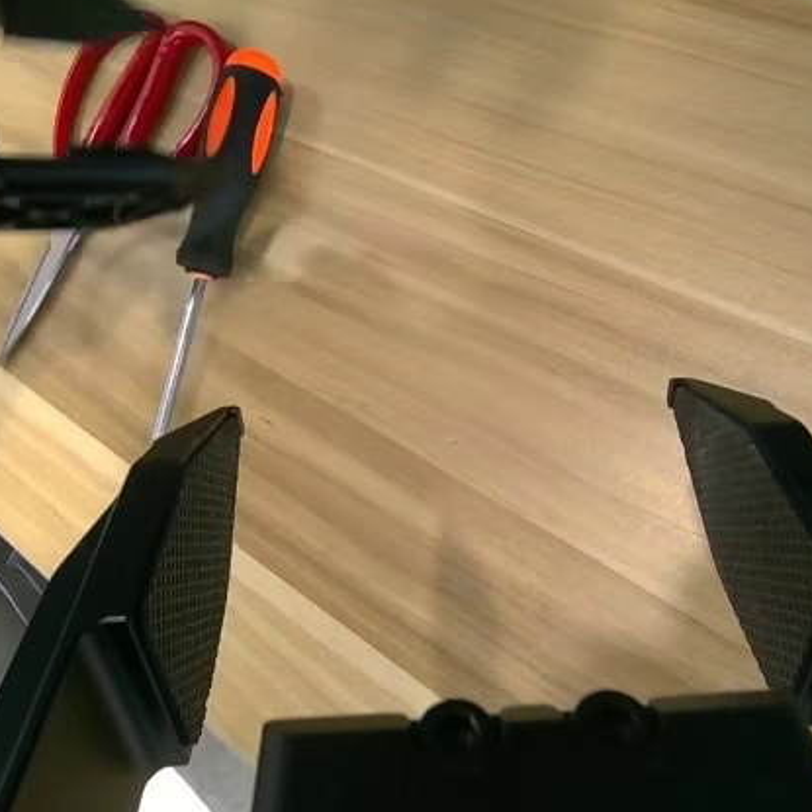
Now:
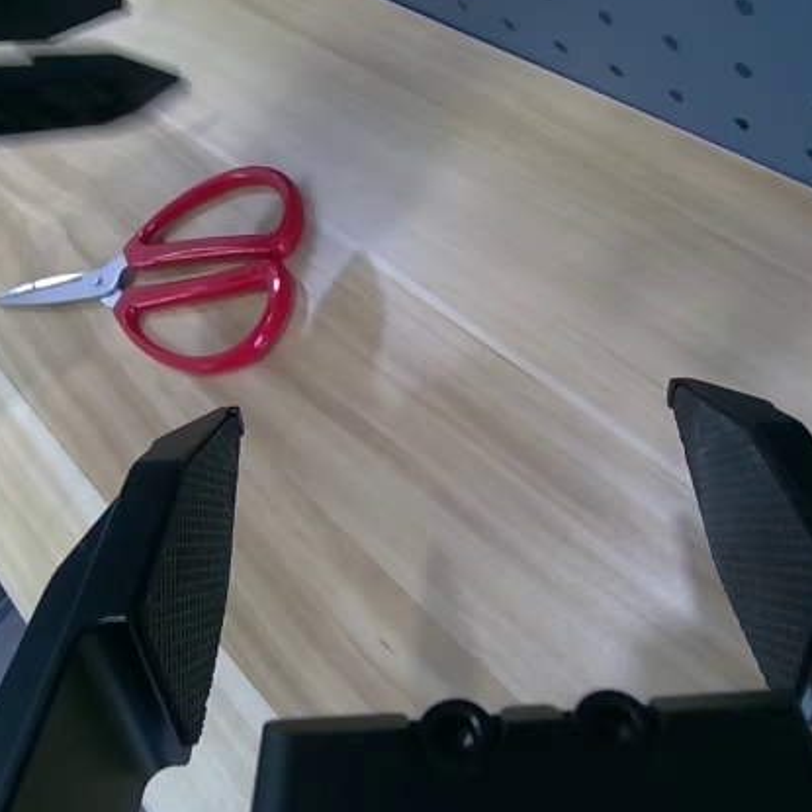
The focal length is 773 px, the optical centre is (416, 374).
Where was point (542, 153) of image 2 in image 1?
out of view
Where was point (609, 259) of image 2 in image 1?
[412, 51]
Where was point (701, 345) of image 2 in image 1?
[498, 103]
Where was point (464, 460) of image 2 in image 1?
[311, 252]
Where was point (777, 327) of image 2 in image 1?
[559, 72]
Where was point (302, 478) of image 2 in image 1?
[175, 305]
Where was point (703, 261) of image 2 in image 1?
[491, 32]
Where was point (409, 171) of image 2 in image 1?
[230, 18]
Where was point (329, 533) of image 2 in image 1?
[205, 344]
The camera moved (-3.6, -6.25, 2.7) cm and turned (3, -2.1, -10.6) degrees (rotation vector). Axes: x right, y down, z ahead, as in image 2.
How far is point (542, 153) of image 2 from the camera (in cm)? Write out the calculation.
In image 1: out of view, so can't triangulate
Estimated depth ≈ 28.4 cm
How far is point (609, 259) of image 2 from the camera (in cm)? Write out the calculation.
In image 1: (412, 51)
Lens distortion: small
Without the rotation = (412, 51) rotated by (-3, 2.1, 10.6) degrees = (495, 104)
Parallax in y = 104 − 259 = -155 px
Pixels from centre = 104 − 374 = -270 px
Depth = (focal length × move down − pixels from centre × move ahead) ÷ parallax = (773 × (-6.25) − (-270) × 2.7) ÷ (-155) = (-4831.25 − (-729)) ÷ (-155) = -4102.25 ÷ (-155) = 26.5 cm
